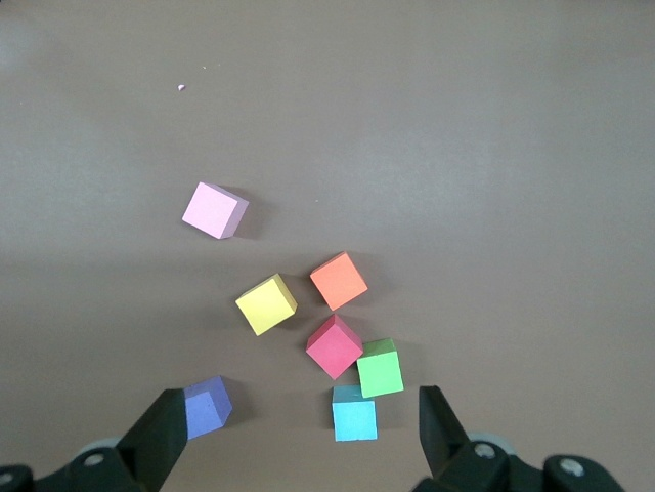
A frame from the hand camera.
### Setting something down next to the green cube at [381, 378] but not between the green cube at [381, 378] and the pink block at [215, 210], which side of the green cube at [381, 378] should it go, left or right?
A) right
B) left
A)

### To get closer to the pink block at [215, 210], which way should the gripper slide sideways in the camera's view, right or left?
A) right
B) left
B)

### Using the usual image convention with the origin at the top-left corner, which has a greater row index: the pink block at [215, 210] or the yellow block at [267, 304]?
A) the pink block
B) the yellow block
B)

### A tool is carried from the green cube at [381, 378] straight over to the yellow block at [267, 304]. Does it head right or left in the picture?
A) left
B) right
A)

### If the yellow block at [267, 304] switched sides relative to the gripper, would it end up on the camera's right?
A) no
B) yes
B)

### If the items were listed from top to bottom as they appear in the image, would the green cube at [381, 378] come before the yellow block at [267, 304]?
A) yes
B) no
B)

